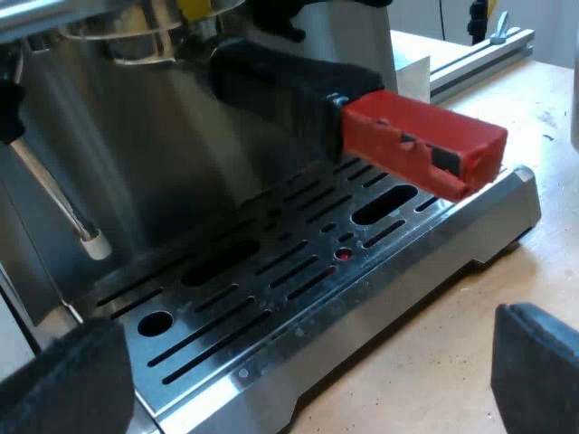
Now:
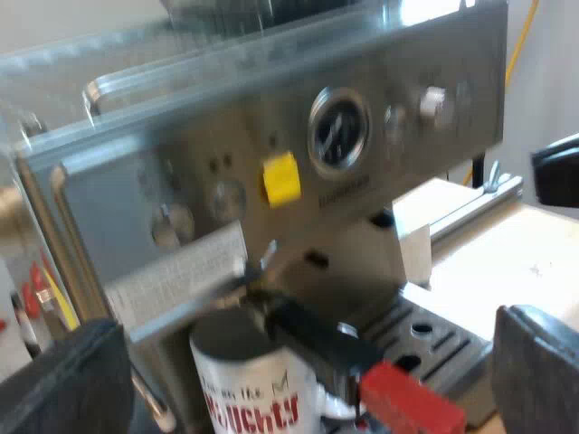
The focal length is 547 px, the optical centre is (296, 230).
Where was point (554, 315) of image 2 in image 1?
[569, 162]
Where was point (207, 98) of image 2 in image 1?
out of view
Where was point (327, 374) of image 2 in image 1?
[295, 115]
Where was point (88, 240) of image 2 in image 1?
out of view
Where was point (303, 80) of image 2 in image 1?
out of view
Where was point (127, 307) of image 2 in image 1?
out of view
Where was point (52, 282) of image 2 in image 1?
out of view
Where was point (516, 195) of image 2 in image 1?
[525, 51]
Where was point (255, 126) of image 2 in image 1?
out of view
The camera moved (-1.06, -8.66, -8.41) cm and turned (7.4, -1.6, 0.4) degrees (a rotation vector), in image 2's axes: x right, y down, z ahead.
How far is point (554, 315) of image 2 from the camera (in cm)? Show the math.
In image 1: (569, 162)
Lens distortion: small
Corrected for the turn = (569, 162) rotated by (-7.4, 1.6, -0.4) degrees = (586, 231)
Disparity in y = 231 - 315 = -84 px
Pixels from centre = 231 - 230 = 1 px
Depth = (focal length · move down - pixels from centre · move ahead) / disparity = (547 · (-8.66) - 1 · (-8.41)) / (-84) = (-4737.02 - (-8.41)) / (-84) = -4728.61 / (-84) = 56.3 cm
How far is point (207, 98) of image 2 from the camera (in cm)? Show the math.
In image 1: out of view, so can't triangulate
Estimated depth ≈ 23.3 cm
